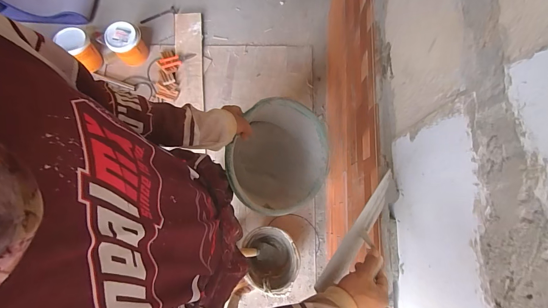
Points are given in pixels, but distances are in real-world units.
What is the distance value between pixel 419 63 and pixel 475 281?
39.6 cm

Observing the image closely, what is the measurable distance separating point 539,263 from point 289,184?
0.560 m

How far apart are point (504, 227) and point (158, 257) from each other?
0.399 metres

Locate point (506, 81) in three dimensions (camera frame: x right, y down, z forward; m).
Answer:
(0.286, -0.089, 0.357)

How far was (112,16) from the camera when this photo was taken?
163.0 centimetres

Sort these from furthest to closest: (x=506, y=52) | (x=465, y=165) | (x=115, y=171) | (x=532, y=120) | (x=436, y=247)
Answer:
(x=436, y=247) → (x=465, y=165) → (x=506, y=52) → (x=532, y=120) → (x=115, y=171)

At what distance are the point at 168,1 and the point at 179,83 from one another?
0.505m

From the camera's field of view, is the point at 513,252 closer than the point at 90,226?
No

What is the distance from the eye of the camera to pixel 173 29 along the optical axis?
5.223 feet

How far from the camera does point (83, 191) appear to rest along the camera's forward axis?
213 millimetres

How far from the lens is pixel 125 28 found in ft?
4.682

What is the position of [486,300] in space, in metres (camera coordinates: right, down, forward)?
(0.276, 0.190, 0.377)

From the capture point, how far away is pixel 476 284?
0.396 m

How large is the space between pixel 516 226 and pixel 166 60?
1.554m

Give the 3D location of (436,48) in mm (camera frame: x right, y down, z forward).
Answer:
(286, -187, 512)

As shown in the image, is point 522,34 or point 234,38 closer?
point 522,34

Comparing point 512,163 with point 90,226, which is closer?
point 90,226

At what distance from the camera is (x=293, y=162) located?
83.1 cm

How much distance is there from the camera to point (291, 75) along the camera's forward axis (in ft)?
5.128

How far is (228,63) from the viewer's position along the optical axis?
1.567m

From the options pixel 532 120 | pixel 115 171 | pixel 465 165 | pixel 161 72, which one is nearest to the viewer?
pixel 115 171

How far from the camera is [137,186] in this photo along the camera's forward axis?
270mm

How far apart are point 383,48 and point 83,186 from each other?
2.483 feet
